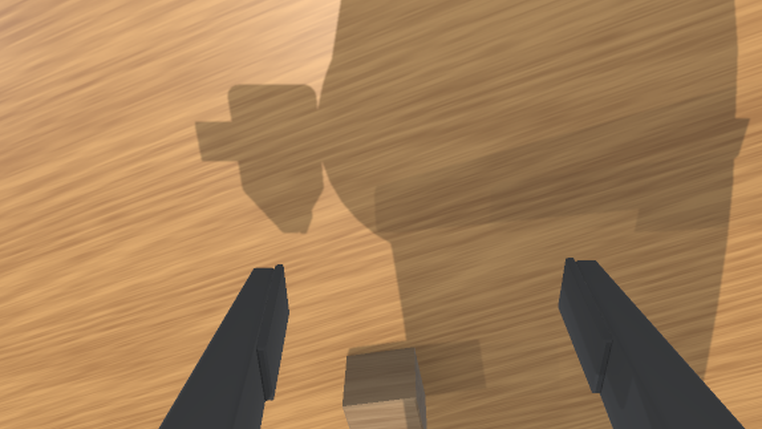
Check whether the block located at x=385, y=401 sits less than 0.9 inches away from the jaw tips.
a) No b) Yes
a
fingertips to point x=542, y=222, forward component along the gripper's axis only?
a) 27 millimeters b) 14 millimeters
a
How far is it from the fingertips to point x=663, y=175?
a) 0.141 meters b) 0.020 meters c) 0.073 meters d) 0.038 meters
c
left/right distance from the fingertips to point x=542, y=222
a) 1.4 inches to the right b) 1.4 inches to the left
a
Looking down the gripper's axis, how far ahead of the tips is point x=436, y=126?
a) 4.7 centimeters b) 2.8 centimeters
b
